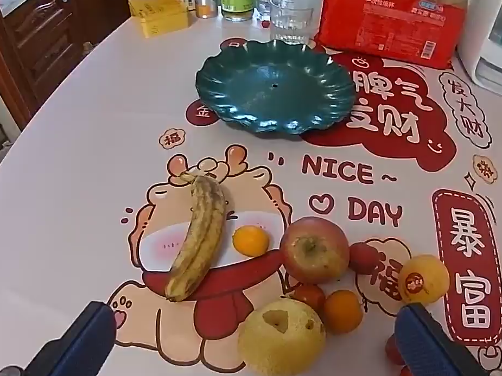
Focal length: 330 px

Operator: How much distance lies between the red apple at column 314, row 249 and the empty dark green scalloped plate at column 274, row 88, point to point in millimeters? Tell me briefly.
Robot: I get 300mm.
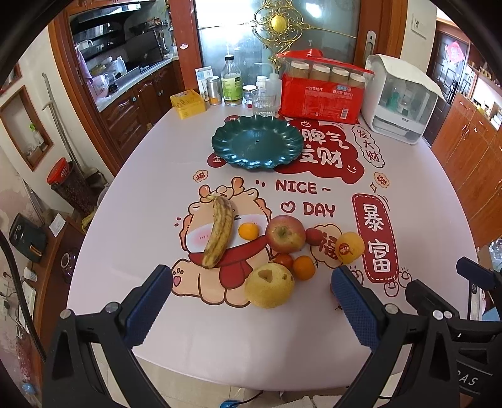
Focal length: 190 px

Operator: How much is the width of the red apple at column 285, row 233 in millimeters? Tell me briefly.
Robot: About 62mm across.
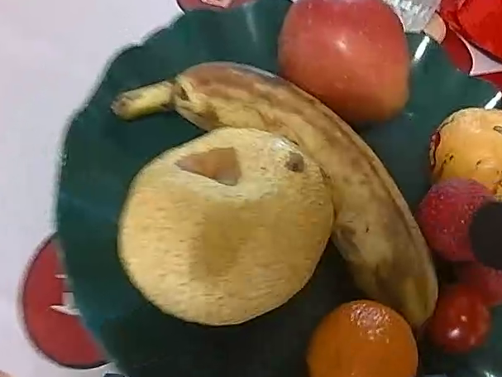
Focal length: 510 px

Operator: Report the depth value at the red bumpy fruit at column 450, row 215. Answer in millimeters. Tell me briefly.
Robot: Close to 190mm.
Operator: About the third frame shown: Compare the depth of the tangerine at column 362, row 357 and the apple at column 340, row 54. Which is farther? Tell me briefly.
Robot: The apple, by depth.
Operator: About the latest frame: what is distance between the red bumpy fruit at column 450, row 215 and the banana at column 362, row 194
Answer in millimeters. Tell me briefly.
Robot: 37mm or so.
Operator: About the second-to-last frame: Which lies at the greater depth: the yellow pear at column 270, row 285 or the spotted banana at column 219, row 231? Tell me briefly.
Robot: It's the spotted banana.
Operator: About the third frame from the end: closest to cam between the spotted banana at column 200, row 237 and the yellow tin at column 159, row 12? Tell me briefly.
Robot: The spotted banana, I think.
